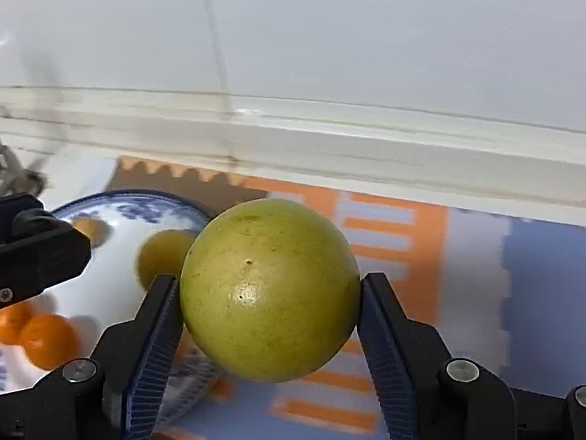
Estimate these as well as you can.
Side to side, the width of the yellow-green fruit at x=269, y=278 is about 46 millimetres.
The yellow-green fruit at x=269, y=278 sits 101 millimetres from the camera.
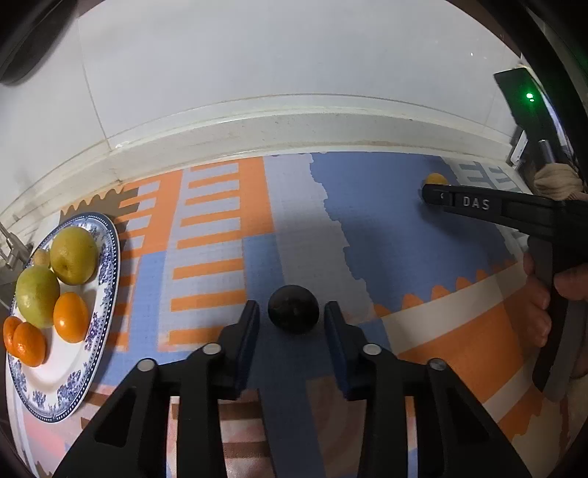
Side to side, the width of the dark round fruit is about 27 millimetres.
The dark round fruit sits 110 millimetres from the camera.
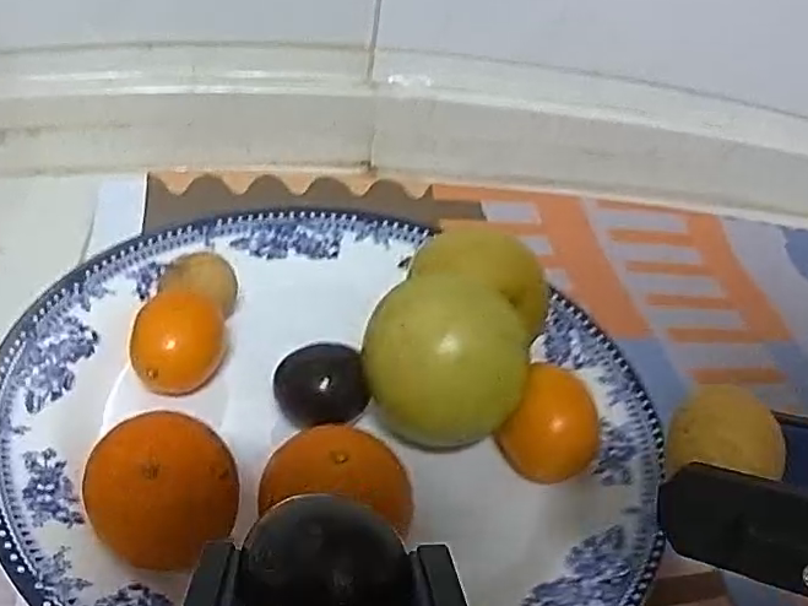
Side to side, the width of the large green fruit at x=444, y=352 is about 47 millimetres.
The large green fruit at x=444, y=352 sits 201 millimetres from the camera.
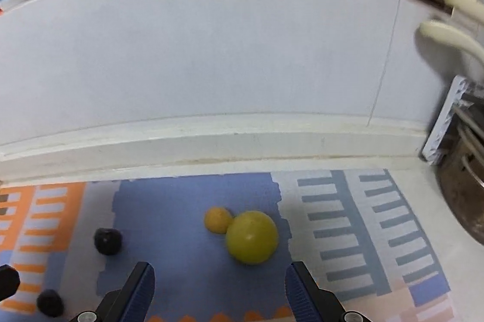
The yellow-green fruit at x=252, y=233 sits 226 millimetres from the camera.
